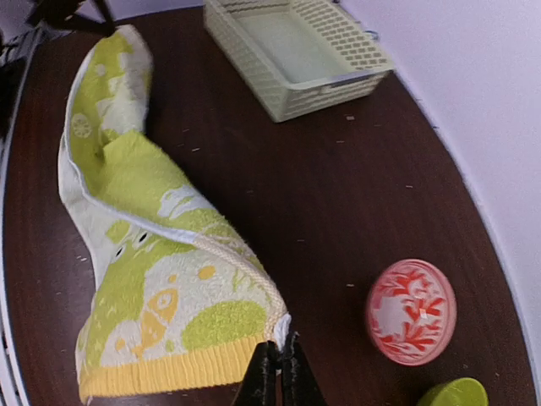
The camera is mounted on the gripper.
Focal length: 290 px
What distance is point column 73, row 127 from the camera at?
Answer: 24.8 cm
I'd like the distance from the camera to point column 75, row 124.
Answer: 25.0 cm
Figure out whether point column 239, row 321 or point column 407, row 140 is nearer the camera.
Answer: point column 239, row 321
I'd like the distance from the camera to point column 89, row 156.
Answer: 26.7 cm
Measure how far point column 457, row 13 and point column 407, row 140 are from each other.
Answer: 28.9 cm
